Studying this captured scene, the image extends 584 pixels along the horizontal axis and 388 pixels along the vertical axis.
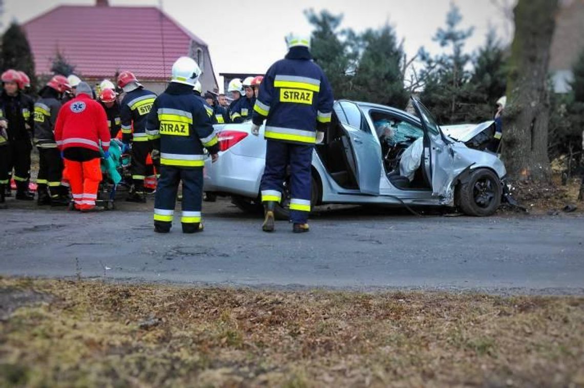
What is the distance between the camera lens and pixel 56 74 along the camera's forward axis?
29.2ft

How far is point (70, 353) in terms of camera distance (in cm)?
248

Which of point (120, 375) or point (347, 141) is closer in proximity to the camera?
point (120, 375)

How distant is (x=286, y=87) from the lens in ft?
19.4

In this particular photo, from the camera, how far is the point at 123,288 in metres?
3.90

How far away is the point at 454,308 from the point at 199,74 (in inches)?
146

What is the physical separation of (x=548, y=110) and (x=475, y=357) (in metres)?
7.89

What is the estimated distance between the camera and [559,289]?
4.11 meters

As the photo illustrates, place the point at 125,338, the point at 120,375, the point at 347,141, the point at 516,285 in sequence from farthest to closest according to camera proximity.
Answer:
the point at 347,141
the point at 516,285
the point at 125,338
the point at 120,375

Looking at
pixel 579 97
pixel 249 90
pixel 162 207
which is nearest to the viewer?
pixel 162 207

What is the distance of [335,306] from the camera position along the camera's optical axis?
3.75 m

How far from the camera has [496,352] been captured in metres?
2.80

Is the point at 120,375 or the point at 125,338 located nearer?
the point at 120,375

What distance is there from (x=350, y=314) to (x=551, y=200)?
21.5 feet

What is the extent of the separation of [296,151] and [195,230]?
54.3 inches

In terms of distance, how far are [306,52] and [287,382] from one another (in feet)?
13.6

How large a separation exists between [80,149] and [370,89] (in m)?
8.49

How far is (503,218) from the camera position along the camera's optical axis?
25.9ft

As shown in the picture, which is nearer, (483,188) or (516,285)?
(516,285)

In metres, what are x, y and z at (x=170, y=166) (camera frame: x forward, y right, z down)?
(5.93, -1.29, -0.30)

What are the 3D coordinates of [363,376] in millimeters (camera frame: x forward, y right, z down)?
(2635, 336, 859)

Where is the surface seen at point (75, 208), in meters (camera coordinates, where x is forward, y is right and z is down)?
(7.81, -3.02, 0.20)

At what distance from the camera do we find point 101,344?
274 cm
